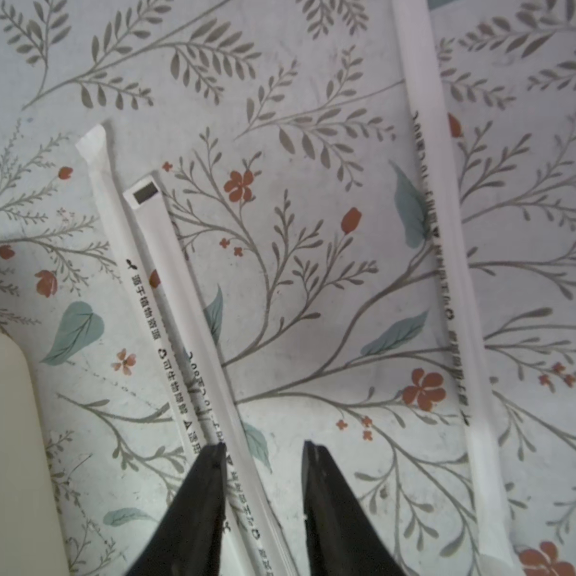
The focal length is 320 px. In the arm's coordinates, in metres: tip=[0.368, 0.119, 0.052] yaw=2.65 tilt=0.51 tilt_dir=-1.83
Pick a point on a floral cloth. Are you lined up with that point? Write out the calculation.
Floral cloth: pixel (252, 99)
Where the gripper would land: (276, 415)
Offset right in the image ≈ -0.010 m
Offset up in the image ≈ 0.124 m
Image right, in the arm's axes = (cos(yaw), sin(yaw)) = (cos(2.65), sin(2.65)) = (-0.882, 0.472)
Image up, in the arm's axes = (-sin(yaw), cos(yaw)) = (-0.472, -0.882)
Move = offset right × image right + offset up × image up = -0.010 × (-0.882, 0.472) + 0.124 × (-0.472, -0.882) = (-0.050, -0.114) m
Goal = tip + move = (0.368, 0.119) + (-0.050, -0.114) = (0.318, 0.005) m
Length of the move = √((-0.050)² + (-0.114)²) = 0.124 m
Lined up (within 0.02 m)? 0.124 ≥ 0.02, so no
